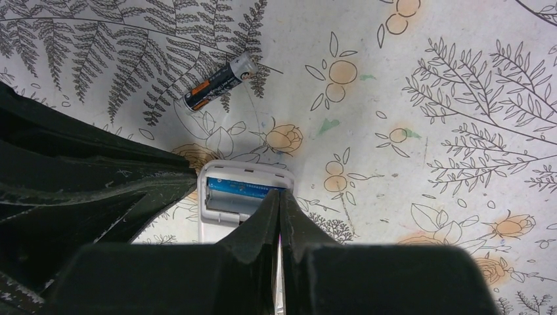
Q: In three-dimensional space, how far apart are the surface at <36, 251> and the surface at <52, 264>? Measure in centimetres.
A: 0.7
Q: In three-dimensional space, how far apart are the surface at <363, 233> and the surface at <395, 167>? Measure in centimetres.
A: 4.8
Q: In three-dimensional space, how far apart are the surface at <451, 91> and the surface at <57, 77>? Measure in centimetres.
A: 19.8
